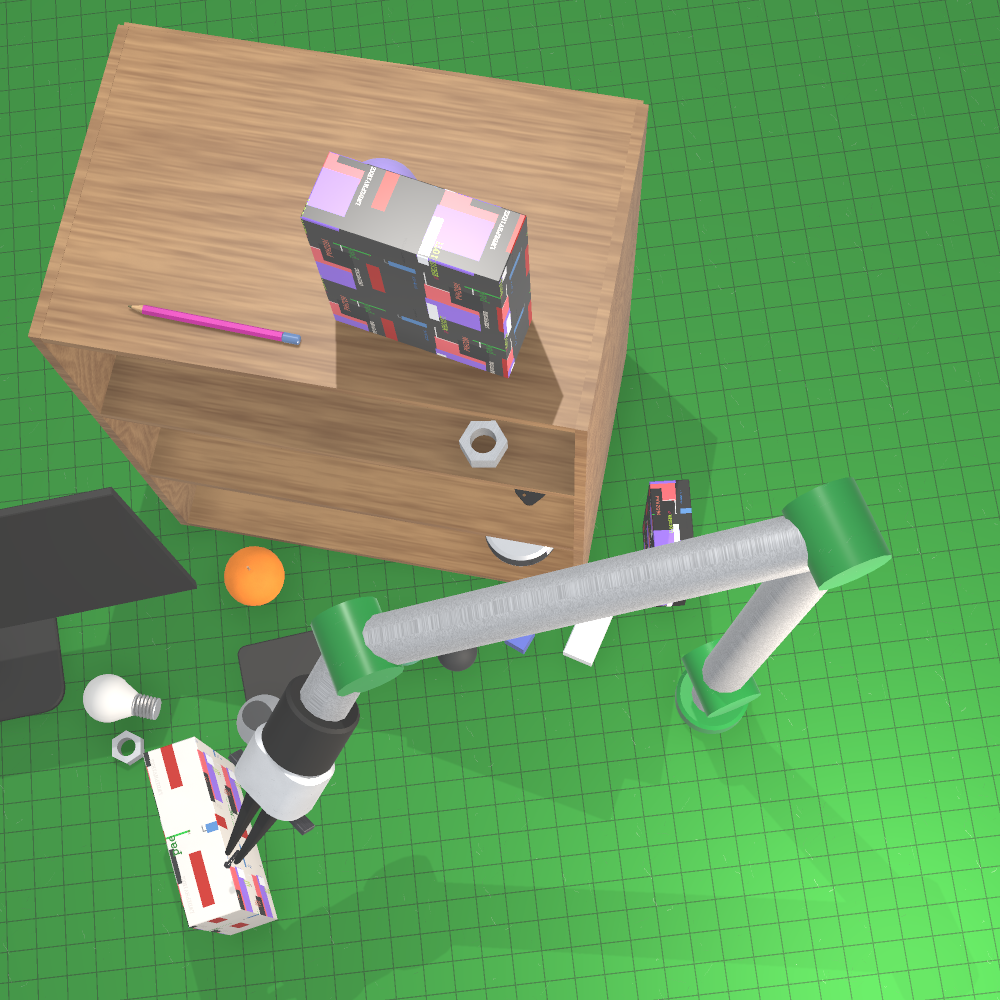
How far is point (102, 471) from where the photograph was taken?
1.987m

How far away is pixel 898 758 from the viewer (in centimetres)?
185.7

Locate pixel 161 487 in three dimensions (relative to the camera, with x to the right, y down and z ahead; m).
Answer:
(-0.366, -0.014, 1.828)

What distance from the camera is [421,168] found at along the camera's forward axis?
1439mm

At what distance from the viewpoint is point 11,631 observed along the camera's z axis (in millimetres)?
1926

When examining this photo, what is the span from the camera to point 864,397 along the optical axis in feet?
6.486

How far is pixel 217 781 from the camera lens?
1.732 metres

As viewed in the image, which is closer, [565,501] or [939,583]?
[565,501]

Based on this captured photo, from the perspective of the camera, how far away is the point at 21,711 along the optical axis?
190.0 centimetres

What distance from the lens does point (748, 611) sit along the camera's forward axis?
1.501 meters

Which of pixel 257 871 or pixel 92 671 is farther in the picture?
pixel 92 671

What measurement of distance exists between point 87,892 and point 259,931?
0.642ft

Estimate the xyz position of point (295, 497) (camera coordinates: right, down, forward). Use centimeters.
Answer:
(-21.3, -0.3, 175.9)

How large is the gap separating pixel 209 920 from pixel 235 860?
8.5 centimetres

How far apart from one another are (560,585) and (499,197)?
13.26 inches

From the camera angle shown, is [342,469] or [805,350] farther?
[805,350]

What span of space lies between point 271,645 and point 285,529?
0.446 feet
